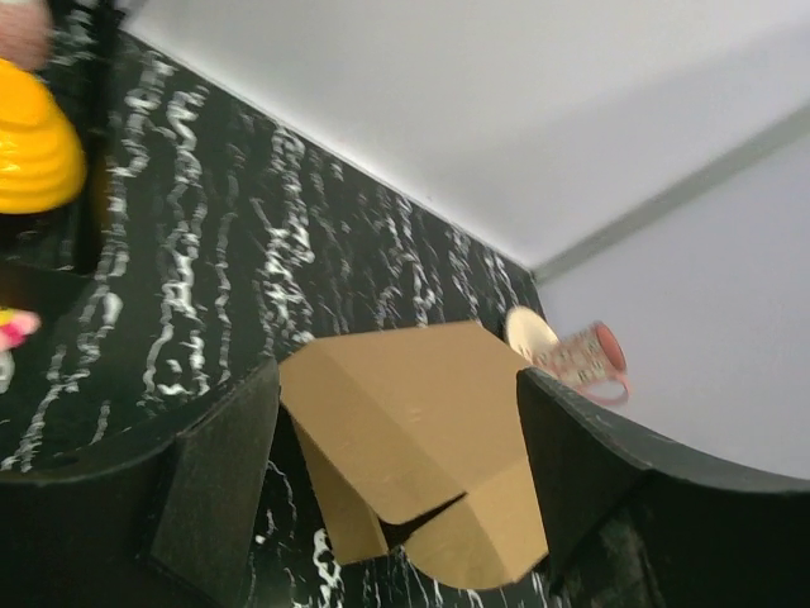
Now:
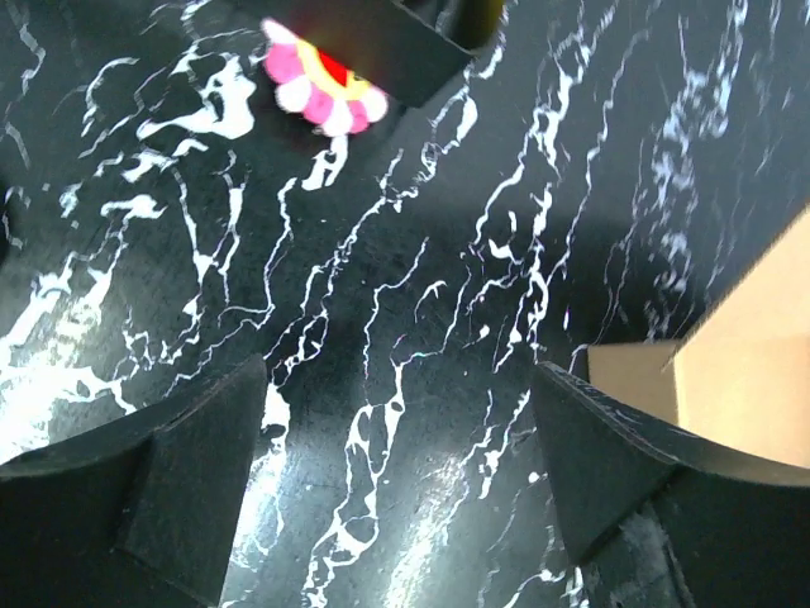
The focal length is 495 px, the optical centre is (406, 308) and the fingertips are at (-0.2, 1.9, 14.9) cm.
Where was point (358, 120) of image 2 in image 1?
[14, 337]
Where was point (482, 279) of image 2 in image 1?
[164, 414]
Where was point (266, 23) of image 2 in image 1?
out of view
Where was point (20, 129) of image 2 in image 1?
out of view
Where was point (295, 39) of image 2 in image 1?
out of view
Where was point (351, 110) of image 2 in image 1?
[5, 332]
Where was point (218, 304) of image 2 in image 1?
out of view
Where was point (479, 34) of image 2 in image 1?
[90, 262]
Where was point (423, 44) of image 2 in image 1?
[46, 279]
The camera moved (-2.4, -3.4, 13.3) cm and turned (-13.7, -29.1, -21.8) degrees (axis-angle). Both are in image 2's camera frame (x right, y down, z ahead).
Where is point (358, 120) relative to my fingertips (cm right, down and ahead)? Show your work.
Match in image 1: (14, 337)
Lens distortion: small, but the parallax is too slight for a reliable depth
Estimated depth: about 23.7 cm
Right of the camera = (x - centre x) * depth / focal length = (358 - 406) * 23.7 / 495 = -2.3 cm
Down from the camera = (y - centre y) * depth / focal length = (120 - 308) * 23.7 / 495 = -9.0 cm
Offset = (right, down, depth) - fingertips = (-2.3, -9.0, 23.7) - (-0.2, 1.9, 14.9) = (-2.1, -10.9, 8.8) cm
Between the fingers? no
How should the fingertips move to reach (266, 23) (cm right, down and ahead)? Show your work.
Match in image 1: out of view, so can't triangulate
Estimated depth: about 21.4 cm
Right of the camera: about -6.1 cm
Down from the camera: about -12.5 cm
Offset = (right, down, depth) - fingertips = (-6.1, -12.5, 21.4) - (-0.2, 1.9, 14.9) = (-5.9, -14.4, 6.5) cm
Between the fingers? no
